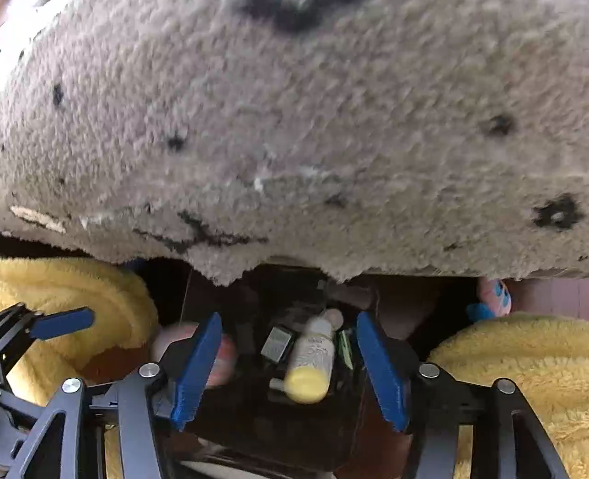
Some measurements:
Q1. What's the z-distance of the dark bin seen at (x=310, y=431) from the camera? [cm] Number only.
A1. 33.9

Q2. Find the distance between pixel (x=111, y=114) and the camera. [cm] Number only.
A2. 8.0

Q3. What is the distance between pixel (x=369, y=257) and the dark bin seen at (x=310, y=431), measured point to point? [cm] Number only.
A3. 32.7

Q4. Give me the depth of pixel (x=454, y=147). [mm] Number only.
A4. 70

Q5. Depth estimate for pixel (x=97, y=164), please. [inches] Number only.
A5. 4.2

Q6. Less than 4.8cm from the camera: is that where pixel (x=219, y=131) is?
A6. no

